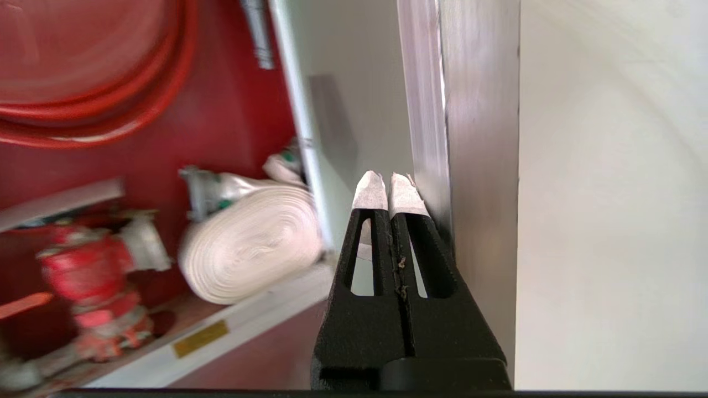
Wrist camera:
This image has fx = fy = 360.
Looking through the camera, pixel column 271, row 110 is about 784 millimeters away.
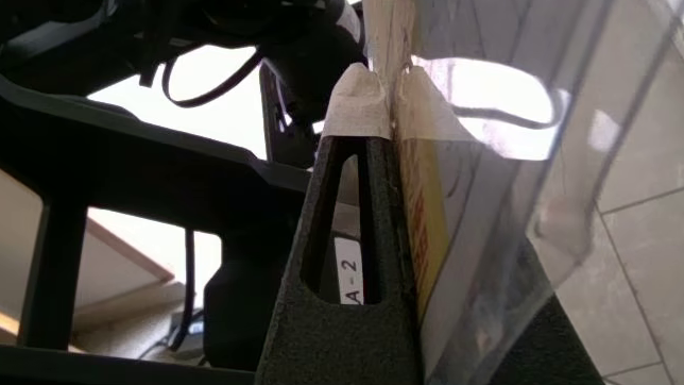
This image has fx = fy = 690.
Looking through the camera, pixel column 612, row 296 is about 1356 millimeters away.
